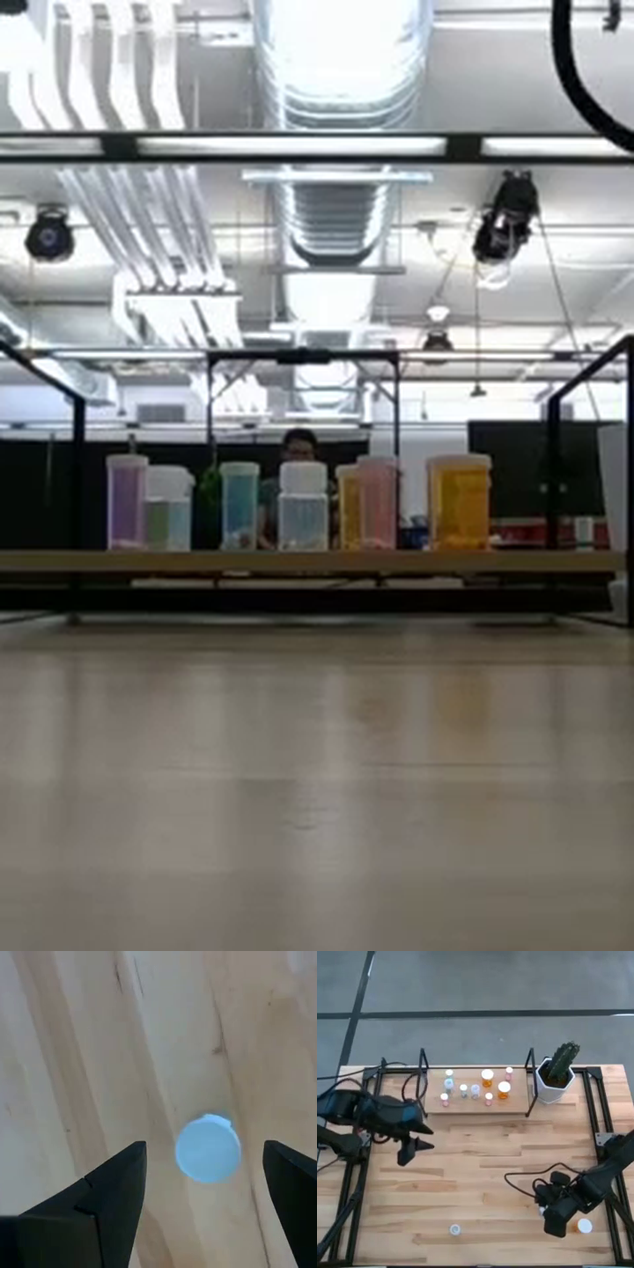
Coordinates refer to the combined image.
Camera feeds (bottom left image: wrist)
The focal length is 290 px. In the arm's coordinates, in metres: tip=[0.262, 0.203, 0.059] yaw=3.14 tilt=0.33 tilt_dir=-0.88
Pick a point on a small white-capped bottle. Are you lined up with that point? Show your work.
Small white-capped bottle: pixel (207, 1148)
Where the gripper would land: (215, 1152)
Error right in the picture: about -0.004 m
Error up in the picture: about 0.002 m
Picture right, in the arm's axes = (cos(yaw), sin(yaw)) = (cos(3.14), sin(3.14)) = (-1.000, 0.002)
Picture up, in the arm's axes = (-sin(yaw), cos(yaw)) = (-0.002, -1.000)
Move = error right * picture right + error up * picture up = -0.004 * (-1.000, 0.002) + 0.002 * (-0.002, -1.000) = (0.004, -0.002) m
Target = tip + move = (0.262, 0.203) + (0.004, -0.002) = (0.266, 0.201) m
Distance to move = sqrt(0.004^2 + (-0.002)^2) = 0.004 m
Lined up (within 0.02 m)? 0.004 < 0.02, so yes
